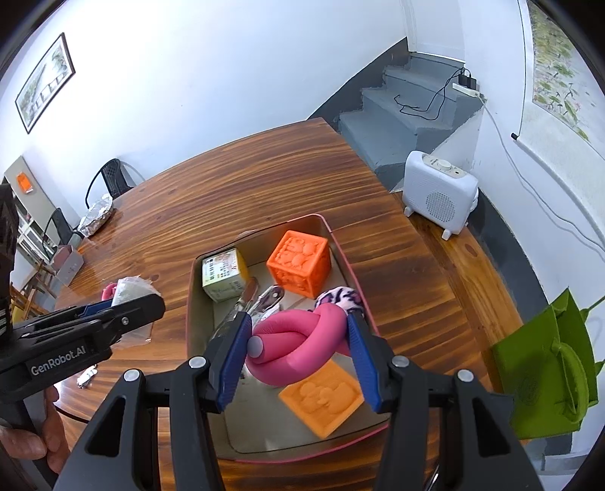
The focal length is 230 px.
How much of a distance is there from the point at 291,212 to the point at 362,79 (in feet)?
5.64

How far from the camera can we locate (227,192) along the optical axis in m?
0.47

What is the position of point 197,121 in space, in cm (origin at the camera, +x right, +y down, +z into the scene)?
(-82.3, -111.4, 153.3)

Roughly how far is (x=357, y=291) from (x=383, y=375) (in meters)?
0.14

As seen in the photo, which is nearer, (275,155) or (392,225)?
(392,225)

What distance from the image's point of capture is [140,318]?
0.12 metres

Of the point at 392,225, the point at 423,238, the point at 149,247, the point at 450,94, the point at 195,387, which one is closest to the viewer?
the point at 195,387

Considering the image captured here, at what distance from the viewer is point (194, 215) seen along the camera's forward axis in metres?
0.45

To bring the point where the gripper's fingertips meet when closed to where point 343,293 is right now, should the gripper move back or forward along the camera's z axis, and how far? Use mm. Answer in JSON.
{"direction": "forward", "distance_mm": 84}

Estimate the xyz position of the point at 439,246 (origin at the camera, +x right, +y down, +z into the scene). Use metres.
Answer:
(0.444, -0.035, 0.633)

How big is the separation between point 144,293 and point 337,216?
11.41 inches

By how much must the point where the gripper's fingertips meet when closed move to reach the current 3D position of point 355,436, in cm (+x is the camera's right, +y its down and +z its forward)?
(5.3, 13.2, 3.8)

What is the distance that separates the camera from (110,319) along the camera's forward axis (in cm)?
9.5

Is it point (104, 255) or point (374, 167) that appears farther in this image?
point (374, 167)

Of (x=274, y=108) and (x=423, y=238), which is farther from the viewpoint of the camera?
(x=274, y=108)

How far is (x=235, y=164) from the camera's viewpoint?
558 mm

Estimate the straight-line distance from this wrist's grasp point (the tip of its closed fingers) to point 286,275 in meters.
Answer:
0.13

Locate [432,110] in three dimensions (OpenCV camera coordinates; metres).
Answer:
(0.749, -0.825, 0.943)

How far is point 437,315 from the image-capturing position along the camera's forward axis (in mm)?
225

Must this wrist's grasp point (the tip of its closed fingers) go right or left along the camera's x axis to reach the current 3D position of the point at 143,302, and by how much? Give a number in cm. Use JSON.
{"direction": "left", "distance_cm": 10.5}

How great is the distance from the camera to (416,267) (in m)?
0.27

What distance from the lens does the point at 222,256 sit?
28.4 centimetres

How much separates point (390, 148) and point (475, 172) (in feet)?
1.76

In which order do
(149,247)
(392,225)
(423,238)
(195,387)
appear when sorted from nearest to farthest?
(195,387), (392,225), (149,247), (423,238)

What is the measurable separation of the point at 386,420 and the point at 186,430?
0.20 metres

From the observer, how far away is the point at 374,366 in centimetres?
7.2

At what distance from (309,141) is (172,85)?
1620 millimetres
